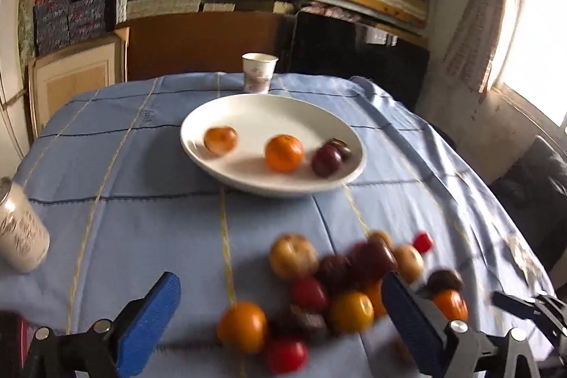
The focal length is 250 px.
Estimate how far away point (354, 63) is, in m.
1.194
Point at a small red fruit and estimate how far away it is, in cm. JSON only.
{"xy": [284, 355], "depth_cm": 14.6}
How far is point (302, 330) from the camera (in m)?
0.153
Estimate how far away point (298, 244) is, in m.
0.209
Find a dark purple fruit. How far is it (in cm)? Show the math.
Location: (325, 163)
Edges: (314, 172), (337, 150)
Span in pixels = sqrt((337 - 314)**2 + (172 - 150)**2) = 32 px
True span ~ 4.0 cm
Depth = focal length * true span / span in pixels = 250 * 4.0 / 32 = 31.2 cm
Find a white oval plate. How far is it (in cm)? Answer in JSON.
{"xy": [258, 116], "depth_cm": 39.9}
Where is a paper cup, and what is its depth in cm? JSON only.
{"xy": [258, 66], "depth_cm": 43.9}
